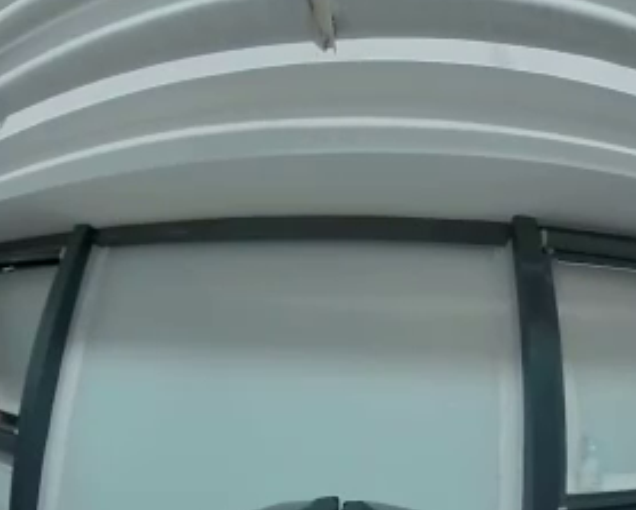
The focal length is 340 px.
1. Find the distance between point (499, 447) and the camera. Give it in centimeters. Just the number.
78.5
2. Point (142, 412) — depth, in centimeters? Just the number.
95.8
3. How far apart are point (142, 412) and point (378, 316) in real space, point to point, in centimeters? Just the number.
80.2
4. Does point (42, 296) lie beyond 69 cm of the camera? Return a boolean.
True
